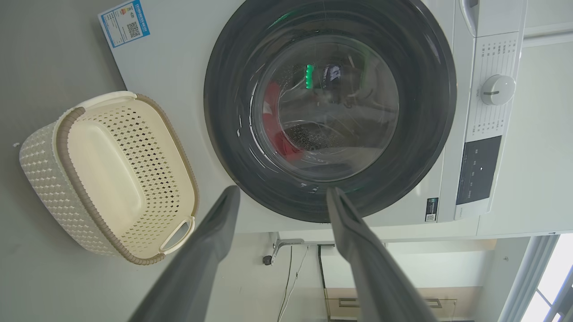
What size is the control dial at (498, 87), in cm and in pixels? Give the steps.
True size: about 4.8 cm
Edge pixels: (498, 74), (498, 105)
Size in the image = 105 - 74 = 31 px
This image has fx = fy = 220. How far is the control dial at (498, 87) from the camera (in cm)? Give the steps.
Depth = focal length * true size / size in the image = 220 * 4.8 / 31 = 34.1 cm
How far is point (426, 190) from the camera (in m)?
0.466
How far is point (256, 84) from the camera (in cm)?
46.0
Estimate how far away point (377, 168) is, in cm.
45.7
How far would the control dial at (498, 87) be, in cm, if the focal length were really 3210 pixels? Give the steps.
Depth = focal length * true size / size in the image = 3210 * 4.8 / 31 = 497.0 cm
